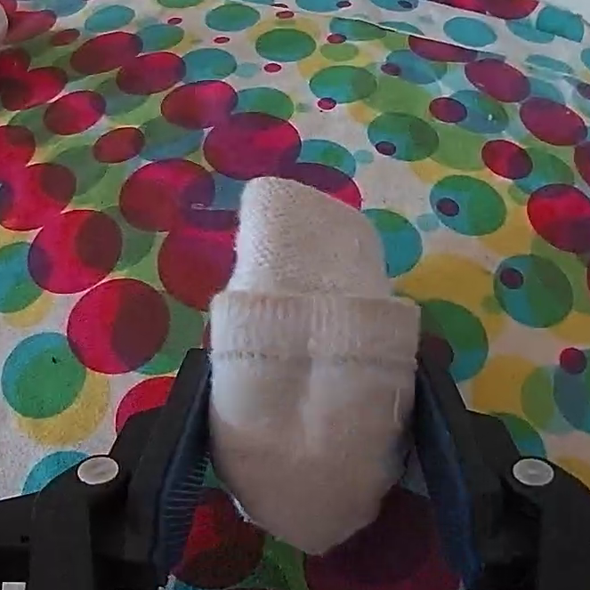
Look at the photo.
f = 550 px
Find the distance between the white sock near <312, 341> and the camera. -> 0.098 m
the white sock near <312, 341>, width -> 0.038 m
